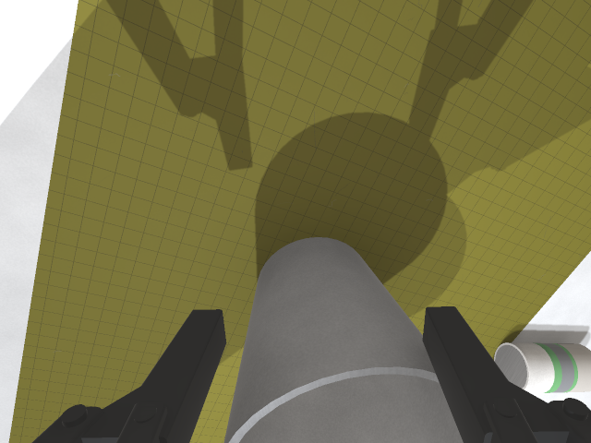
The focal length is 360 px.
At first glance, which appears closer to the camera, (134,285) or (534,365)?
(134,285)

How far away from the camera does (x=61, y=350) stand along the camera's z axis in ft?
0.694

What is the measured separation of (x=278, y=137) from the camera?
16.6 cm

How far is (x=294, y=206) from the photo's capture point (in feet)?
0.603

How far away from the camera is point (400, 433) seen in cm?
15.8

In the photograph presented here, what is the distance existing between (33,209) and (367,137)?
0.506 feet

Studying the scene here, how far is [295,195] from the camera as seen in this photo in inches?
7.12

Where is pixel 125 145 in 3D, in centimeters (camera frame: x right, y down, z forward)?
(-7.2, -3.3, 16.2)

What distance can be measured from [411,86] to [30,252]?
193 millimetres

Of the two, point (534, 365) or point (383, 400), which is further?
point (534, 365)

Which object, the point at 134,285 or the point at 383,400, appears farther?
the point at 134,285

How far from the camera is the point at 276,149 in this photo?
0.169 meters

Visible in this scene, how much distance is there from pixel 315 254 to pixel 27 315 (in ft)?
0.498

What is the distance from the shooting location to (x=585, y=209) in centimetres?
20.4

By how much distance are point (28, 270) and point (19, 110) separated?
78 millimetres

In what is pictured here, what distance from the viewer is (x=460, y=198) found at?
19.2 centimetres

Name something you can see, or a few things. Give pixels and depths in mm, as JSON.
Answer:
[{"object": "cup", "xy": [328, 341], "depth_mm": 116}, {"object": "battery", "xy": [549, 366], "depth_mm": 229}]

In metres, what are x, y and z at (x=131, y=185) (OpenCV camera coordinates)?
(-0.073, -0.017, 0.170)
